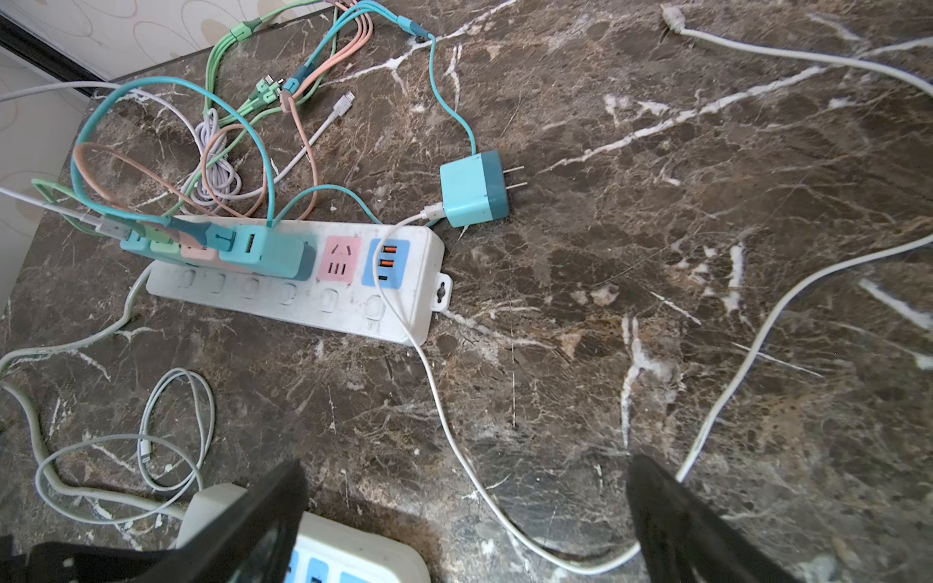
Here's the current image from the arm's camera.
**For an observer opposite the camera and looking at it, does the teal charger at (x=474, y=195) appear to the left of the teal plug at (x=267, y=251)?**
Yes

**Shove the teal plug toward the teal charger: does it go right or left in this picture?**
Right

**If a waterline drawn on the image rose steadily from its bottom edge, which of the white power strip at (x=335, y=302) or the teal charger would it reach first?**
The white power strip

